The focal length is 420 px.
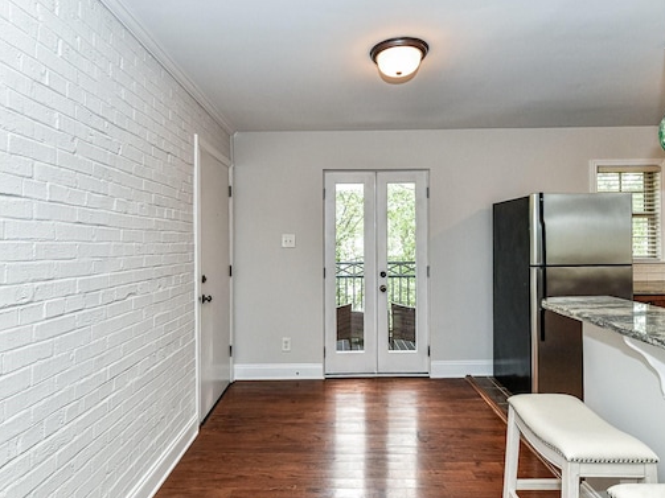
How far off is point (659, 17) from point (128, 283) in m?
2.77

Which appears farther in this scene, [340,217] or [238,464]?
[340,217]

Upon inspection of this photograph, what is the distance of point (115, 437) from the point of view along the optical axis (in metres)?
1.86

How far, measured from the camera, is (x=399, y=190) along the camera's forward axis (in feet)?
13.1

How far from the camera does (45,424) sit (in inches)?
55.7

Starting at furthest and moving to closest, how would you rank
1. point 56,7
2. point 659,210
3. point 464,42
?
point 659,210 → point 464,42 → point 56,7

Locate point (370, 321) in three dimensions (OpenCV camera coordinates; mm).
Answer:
(367, 691, 4030)

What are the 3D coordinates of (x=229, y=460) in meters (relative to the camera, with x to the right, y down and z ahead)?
(-0.62, 1.28, 2.57)

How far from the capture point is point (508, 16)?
194 cm

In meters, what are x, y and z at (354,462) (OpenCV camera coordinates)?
(0.13, 1.27, 2.53)

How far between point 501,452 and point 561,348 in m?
0.99

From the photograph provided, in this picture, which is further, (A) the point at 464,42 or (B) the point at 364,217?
(B) the point at 364,217

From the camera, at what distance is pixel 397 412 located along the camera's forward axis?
323cm

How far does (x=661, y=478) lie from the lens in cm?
155

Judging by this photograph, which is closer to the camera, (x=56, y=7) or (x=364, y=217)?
(x=56, y=7)

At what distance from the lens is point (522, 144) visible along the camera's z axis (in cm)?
398

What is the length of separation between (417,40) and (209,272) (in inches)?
85.6

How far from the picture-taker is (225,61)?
241cm

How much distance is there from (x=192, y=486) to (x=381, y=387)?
6.23 feet

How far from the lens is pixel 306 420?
312cm

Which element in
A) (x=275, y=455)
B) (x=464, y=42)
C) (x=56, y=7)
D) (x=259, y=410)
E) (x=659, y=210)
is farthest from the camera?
(x=659, y=210)

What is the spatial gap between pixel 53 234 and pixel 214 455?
179 centimetres

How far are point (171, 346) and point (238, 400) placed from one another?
4.16 ft
